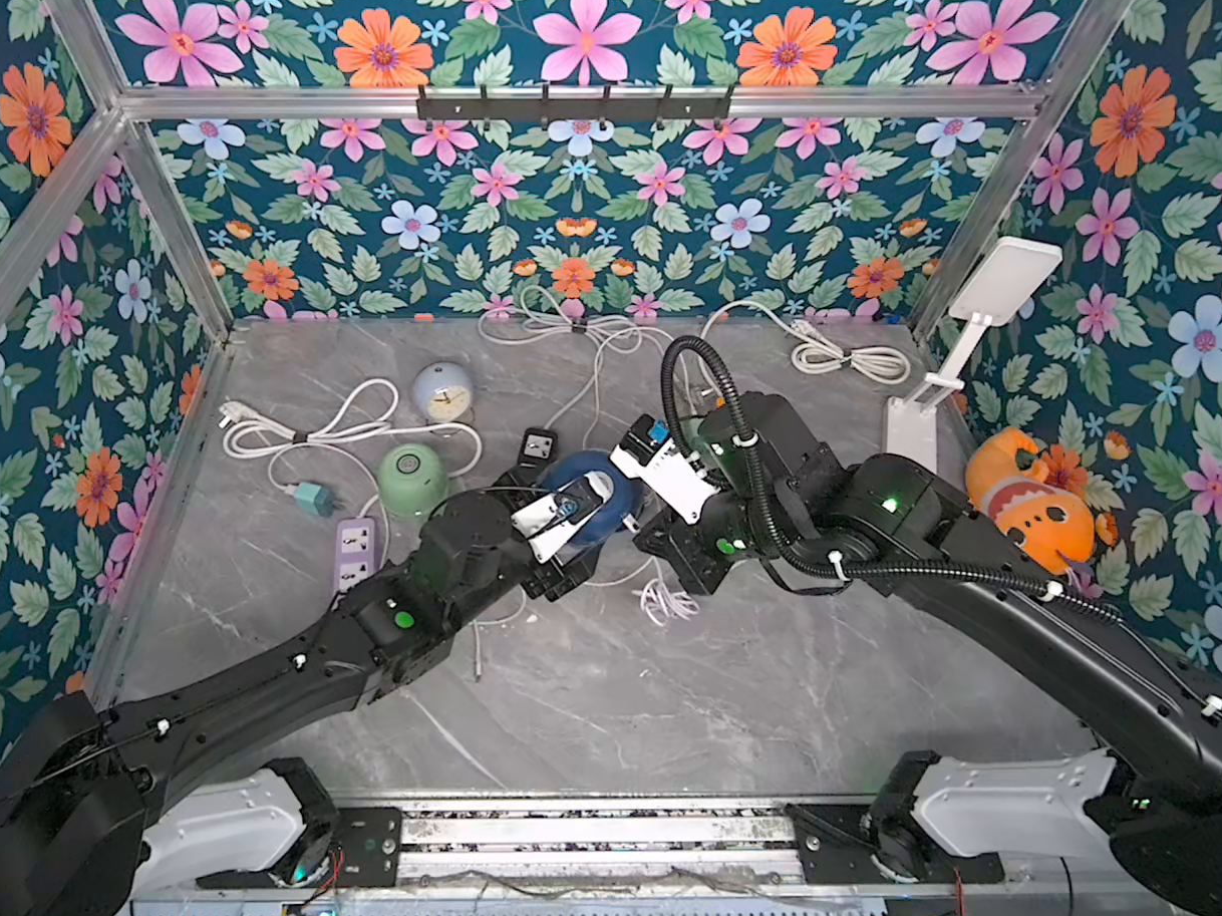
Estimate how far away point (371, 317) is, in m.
1.253
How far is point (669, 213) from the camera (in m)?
1.111
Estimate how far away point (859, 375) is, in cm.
115.0
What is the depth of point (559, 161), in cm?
103.9
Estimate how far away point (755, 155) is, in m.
1.030
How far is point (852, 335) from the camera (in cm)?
121.9
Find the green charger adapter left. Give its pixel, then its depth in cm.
(316, 500), 97.6 cm
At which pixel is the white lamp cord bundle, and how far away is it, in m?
(819, 353), 1.173 m
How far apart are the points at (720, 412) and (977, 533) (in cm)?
18.5
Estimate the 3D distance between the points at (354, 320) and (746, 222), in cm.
66.0
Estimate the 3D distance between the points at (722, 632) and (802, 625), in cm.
9.9
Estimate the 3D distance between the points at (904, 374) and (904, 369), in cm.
0.9
